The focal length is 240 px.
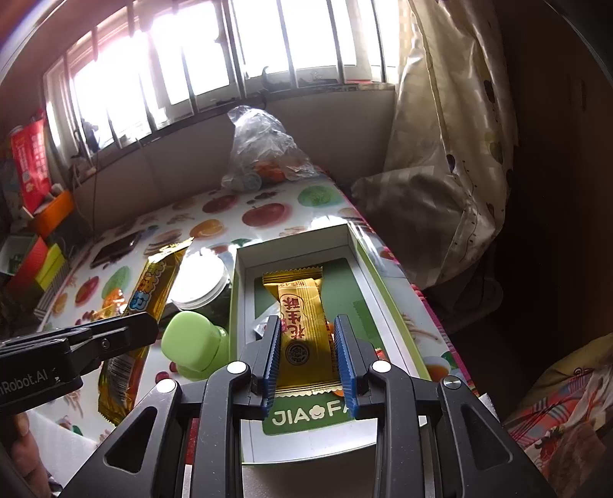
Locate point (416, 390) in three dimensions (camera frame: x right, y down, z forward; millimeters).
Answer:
(39, 46, 67)

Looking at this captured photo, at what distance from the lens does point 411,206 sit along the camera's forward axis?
536mm

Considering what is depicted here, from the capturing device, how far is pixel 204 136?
54.5 cm

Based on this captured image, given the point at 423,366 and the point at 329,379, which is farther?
the point at 423,366

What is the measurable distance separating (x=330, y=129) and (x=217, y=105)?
0.336 meters

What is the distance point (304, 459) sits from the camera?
0.134 meters

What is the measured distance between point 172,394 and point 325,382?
6.7cm

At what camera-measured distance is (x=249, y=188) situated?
0.530m

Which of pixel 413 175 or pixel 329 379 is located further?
pixel 413 175

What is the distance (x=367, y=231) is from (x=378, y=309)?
149mm

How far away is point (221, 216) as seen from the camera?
46.2cm

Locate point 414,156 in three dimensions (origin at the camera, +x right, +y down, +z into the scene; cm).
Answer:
(31.7, -30.2, 58.6)

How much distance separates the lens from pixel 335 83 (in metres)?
0.537

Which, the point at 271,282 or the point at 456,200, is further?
the point at 456,200

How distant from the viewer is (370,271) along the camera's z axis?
244 mm

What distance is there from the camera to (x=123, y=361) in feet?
0.305

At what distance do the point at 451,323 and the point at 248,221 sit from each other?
58.5 cm

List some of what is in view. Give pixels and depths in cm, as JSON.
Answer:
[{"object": "yellow snack packet", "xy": [305, 330], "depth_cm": 11.3}]
